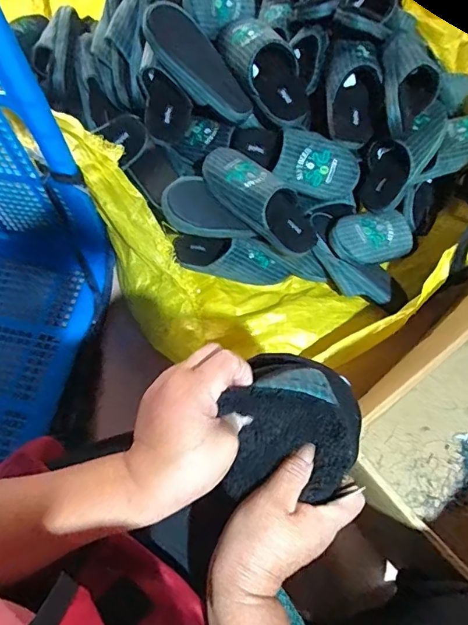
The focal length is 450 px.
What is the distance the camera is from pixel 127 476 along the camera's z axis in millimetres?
308

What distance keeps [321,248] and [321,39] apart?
40.1 centimetres

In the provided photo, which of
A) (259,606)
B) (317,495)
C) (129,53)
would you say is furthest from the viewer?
(129,53)

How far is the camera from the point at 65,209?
2.817 ft

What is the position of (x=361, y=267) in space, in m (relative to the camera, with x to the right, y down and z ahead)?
(0.249, -0.087, 0.881)

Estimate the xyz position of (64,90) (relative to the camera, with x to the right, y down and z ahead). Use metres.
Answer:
(-0.352, -0.459, 0.931)

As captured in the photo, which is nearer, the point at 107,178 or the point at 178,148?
the point at 107,178

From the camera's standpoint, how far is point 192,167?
3.078 feet

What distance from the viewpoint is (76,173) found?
0.772 m

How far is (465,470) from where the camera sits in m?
0.803

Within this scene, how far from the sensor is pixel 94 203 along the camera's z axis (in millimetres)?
840

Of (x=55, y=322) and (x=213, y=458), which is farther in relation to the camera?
(x=55, y=322)

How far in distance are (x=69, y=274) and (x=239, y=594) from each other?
798 millimetres

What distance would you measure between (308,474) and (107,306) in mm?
684

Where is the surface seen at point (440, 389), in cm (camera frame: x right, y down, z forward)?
(39.7, 14.7, 86.1)

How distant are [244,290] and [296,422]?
1.974ft

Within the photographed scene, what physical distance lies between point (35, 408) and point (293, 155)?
69.3 centimetres

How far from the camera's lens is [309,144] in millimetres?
845

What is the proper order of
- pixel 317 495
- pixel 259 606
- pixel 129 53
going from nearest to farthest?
pixel 259 606
pixel 317 495
pixel 129 53

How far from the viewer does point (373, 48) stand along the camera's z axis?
874 mm

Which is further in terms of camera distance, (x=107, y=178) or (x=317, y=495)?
(x=107, y=178)

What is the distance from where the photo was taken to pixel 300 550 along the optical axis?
323 millimetres

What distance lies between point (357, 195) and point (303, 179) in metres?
0.144
